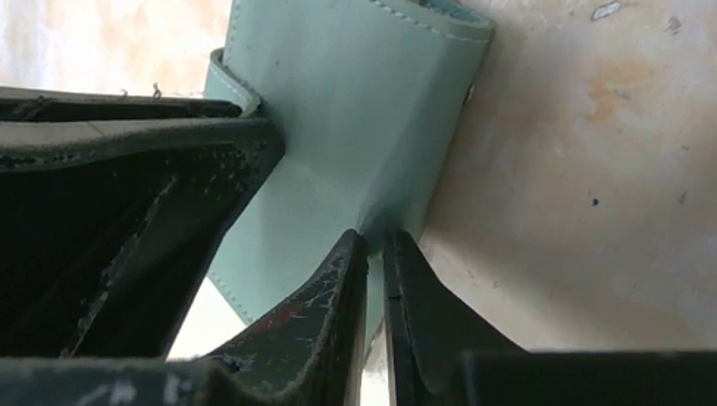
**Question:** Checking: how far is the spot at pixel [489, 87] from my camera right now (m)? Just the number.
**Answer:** 0.136

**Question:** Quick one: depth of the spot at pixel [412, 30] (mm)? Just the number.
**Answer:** 134

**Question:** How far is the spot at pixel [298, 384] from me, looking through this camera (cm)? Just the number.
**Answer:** 6.4

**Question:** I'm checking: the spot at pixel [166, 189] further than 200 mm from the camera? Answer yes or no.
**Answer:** No.

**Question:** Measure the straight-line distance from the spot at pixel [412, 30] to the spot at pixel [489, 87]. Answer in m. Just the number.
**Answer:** 0.021

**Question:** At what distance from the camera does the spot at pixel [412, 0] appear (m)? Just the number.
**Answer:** 0.139

